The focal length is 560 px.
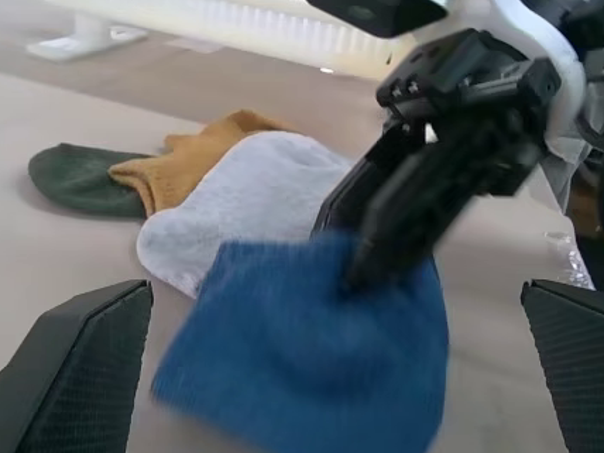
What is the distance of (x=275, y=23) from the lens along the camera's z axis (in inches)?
16.50

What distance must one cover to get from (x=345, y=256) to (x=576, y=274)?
0.18 m

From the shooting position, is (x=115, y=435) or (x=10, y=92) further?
(x=10, y=92)

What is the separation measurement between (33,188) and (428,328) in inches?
8.98

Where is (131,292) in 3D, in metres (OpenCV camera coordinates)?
(-0.029, 0.011, 0.093)

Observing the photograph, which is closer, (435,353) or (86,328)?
(86,328)

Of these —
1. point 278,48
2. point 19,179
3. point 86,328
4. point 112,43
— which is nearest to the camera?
point 86,328

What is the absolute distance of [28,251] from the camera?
250mm

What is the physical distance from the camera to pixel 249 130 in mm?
404

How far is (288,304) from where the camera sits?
18.7 centimetres

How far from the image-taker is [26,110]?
0.41 m

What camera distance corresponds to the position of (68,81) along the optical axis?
48.1 cm

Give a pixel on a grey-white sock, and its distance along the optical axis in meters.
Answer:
(246, 196), 0.293 meters

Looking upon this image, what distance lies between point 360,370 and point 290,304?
3.2 cm

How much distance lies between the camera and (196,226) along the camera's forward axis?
0.871ft

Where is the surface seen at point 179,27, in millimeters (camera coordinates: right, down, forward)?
(-97, -157, 446)

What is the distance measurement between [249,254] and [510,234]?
0.677 feet

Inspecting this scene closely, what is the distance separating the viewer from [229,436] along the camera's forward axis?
172 mm
